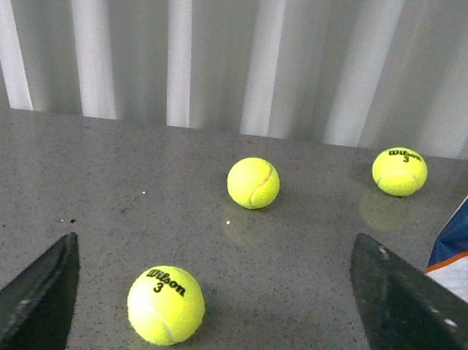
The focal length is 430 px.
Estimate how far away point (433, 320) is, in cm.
7.2
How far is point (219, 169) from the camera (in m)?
0.64
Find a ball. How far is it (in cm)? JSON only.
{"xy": [167, 307], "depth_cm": 35.0}
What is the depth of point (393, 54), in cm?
62.7
